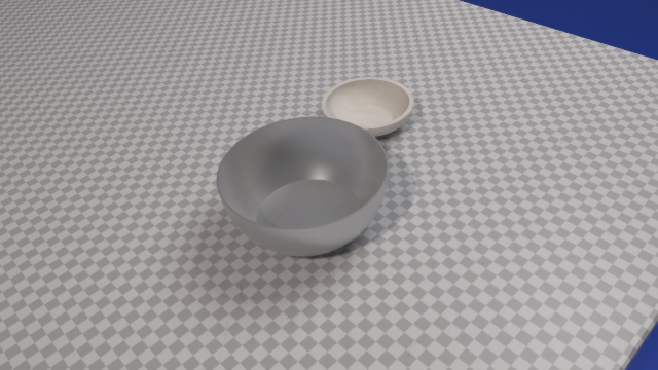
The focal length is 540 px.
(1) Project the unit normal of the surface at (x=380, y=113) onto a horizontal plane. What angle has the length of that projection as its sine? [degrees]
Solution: 1
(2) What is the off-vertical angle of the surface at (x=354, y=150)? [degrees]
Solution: 18
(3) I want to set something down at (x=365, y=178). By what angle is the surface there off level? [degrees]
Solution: 59
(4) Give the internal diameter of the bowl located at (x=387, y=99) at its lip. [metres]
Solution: 0.076
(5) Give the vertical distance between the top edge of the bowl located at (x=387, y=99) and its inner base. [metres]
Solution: 0.019
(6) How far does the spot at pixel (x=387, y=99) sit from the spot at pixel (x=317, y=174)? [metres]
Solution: 0.122
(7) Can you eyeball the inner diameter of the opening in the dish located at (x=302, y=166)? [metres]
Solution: 0.119
